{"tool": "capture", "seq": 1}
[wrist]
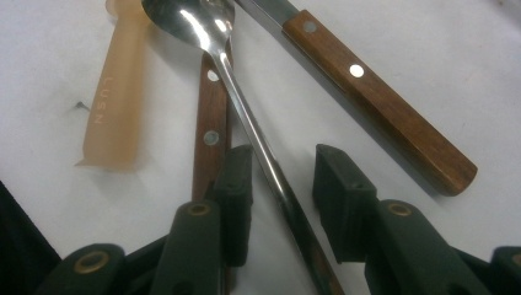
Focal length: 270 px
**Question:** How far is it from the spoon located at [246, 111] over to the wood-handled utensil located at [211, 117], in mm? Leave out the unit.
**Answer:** 15

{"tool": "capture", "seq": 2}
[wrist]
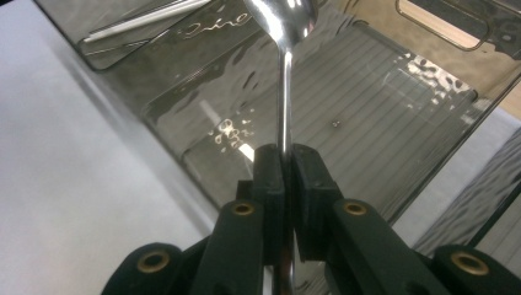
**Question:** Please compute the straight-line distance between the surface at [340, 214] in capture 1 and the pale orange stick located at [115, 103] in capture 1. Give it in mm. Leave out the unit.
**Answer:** 91

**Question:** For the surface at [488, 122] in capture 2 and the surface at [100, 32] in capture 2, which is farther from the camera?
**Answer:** surface at [100, 32] in capture 2

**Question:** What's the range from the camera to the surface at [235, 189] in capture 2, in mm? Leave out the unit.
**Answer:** 226

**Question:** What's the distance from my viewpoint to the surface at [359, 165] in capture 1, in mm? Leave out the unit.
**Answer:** 112

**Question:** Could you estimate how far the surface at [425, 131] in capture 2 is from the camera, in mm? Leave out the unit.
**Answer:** 243

